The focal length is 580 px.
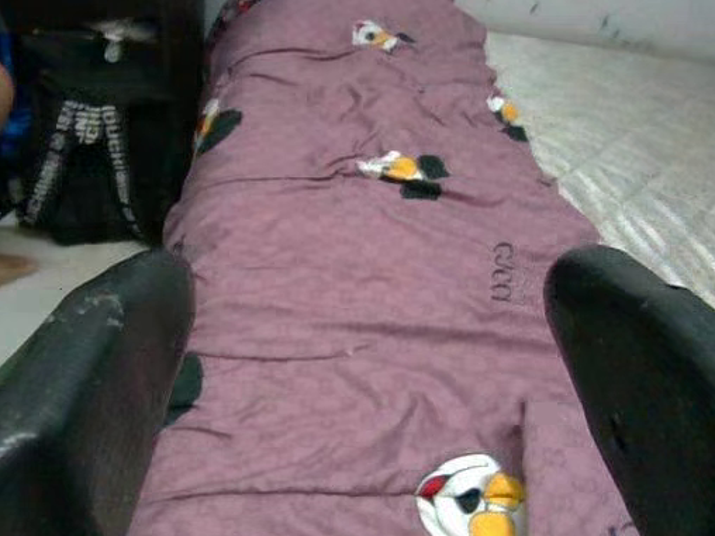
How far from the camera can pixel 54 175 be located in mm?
1048

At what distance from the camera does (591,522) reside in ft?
1.311

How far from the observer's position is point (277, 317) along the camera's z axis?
0.554 meters

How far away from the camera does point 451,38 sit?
1166mm

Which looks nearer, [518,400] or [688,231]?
[518,400]

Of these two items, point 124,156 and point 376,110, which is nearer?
point 376,110

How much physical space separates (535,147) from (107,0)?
31.00 inches

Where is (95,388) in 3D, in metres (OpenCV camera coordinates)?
(-0.029, 0.013, 0.063)

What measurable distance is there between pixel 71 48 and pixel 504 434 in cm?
100.4

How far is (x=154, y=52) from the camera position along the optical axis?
3.484 ft

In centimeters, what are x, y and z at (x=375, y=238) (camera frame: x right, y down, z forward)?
(1.9, -3.5, 67.4)

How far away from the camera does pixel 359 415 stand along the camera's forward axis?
0.485m

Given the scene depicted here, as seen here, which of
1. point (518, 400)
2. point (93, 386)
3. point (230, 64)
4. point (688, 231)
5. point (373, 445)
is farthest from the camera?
point (230, 64)

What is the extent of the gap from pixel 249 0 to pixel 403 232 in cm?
76.9

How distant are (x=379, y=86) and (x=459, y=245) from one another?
1.299 ft

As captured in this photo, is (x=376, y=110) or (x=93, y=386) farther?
(x=376, y=110)

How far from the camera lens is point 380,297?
1.956 feet

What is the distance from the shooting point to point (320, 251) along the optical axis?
2.101 ft

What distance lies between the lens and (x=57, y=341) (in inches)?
2.54

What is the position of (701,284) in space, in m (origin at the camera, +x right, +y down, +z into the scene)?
(0.434, 0.021, 0.743)

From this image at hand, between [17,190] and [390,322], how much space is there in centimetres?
98.4

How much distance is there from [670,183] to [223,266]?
743 mm

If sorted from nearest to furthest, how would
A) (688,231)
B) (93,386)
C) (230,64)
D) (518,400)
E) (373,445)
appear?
(93,386) → (373,445) → (518,400) → (688,231) → (230,64)
